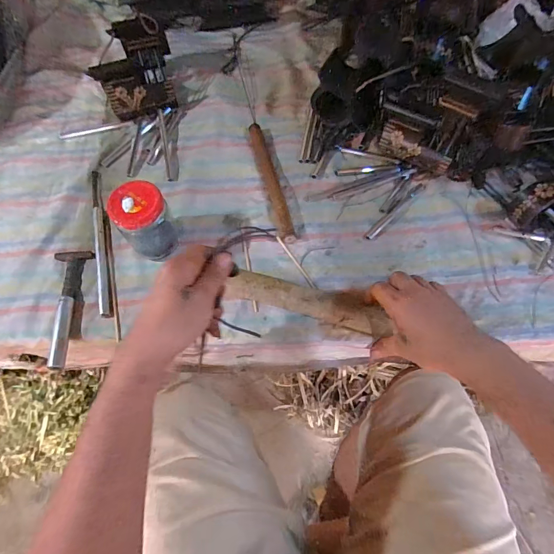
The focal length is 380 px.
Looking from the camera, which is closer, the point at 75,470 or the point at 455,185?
the point at 75,470

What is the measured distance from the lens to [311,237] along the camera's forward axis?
0.531 meters

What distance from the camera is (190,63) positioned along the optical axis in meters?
0.667

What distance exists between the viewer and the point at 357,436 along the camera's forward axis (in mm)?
567

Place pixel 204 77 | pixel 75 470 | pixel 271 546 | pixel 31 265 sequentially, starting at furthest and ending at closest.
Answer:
pixel 204 77 > pixel 31 265 > pixel 271 546 > pixel 75 470

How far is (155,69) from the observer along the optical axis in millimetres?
586

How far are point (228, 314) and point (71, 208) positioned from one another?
0.958ft

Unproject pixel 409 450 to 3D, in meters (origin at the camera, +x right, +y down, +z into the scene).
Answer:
(0.163, 0.214, 0.473)

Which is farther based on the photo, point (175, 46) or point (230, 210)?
point (175, 46)

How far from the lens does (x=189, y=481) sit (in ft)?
1.490

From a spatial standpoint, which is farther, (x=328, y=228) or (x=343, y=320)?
(x=328, y=228)

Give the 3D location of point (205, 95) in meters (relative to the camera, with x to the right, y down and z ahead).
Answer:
(-0.118, -0.301, 0.637)

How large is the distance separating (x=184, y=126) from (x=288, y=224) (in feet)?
0.809

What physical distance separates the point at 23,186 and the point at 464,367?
2.094 ft

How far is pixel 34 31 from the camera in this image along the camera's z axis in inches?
27.03

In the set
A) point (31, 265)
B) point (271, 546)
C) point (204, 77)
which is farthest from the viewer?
point (204, 77)

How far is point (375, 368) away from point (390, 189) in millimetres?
520

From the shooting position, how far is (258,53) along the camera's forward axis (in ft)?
2.254

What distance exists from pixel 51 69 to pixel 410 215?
675 millimetres

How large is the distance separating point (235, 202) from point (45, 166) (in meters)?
0.305

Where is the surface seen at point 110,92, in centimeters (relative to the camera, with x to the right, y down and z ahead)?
(-25.1, -27.7, 57.7)

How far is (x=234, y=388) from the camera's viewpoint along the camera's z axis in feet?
3.207

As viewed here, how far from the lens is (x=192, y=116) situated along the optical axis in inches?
24.32
